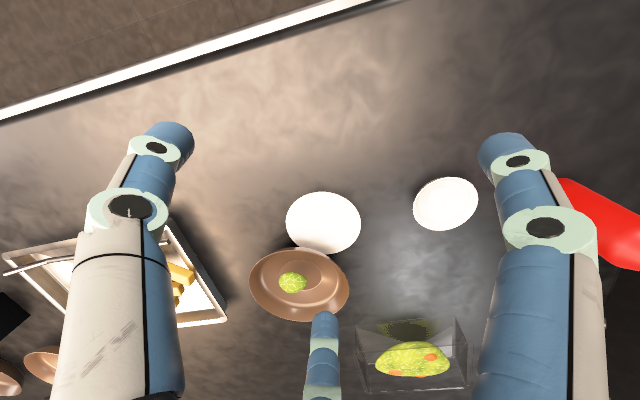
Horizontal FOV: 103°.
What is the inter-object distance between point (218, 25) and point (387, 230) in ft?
3.992

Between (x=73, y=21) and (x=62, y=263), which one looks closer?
(x=62, y=263)

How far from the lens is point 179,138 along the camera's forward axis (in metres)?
0.105

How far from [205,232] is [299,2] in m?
1.074

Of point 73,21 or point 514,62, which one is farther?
point 73,21

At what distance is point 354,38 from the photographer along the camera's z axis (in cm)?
43.1

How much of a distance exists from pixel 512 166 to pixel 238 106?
0.497 meters

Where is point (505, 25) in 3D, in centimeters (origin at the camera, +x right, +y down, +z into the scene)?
(29.7, -28.0, 41.1)

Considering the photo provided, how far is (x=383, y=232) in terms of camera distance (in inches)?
24.50

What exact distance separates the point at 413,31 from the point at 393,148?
0.199m

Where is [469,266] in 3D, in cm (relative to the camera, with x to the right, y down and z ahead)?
(38.4, 17.1, 65.8)

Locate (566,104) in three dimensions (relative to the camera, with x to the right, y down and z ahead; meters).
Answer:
(0.444, -0.172, 0.461)

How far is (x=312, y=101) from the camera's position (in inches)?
19.08

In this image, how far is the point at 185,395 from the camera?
43.30 inches

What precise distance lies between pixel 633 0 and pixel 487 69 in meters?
0.207

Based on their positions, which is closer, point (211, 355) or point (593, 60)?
point (593, 60)

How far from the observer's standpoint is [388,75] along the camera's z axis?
1.495 ft

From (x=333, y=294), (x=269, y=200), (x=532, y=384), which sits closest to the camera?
(x=532, y=384)

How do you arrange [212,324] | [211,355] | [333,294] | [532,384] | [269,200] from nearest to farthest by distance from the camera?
[532,384]
[269,200]
[333,294]
[212,324]
[211,355]

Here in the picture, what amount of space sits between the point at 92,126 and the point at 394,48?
618mm

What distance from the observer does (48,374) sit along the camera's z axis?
99.9 centimetres

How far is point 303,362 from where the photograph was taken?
3.022 feet

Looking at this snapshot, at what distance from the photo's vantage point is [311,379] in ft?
0.417
